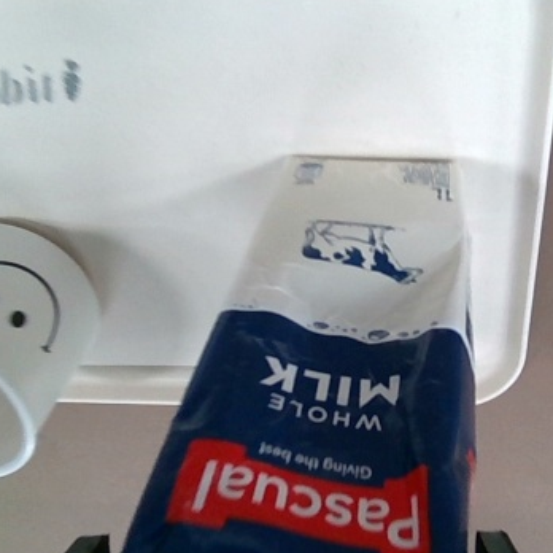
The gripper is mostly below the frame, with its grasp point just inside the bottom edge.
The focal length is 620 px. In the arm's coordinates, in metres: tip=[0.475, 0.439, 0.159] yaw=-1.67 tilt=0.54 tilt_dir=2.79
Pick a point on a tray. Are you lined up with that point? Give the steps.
Tray: pixel (221, 110)
Going straight down, the gripper lands at: (356, 248)
Gap right in the picture ≈ -0.057 m
Gap up in the picture ≈ 0.064 m
Picture right, in the arm's axes = (cos(yaw), sin(yaw)) = (cos(-1.67), sin(-1.67)) = (-0.099, -0.995)
Picture up, in the arm's axes = (-sin(yaw), cos(yaw)) = (0.995, -0.099)
Move = gap right × picture right + gap up × picture up = -0.057 × (-0.099, -0.995) + 0.064 × (0.995, -0.099) = (0.069, 0.050) m
Goal = tip + move = (0.475, 0.439) + (0.069, 0.050) = (0.544, 0.489) m
Length of the move = √(0.069² + 0.050²) = 0.085 m
Lined up (within 0.02 m)? 0.085 ≥ 0.02, so no
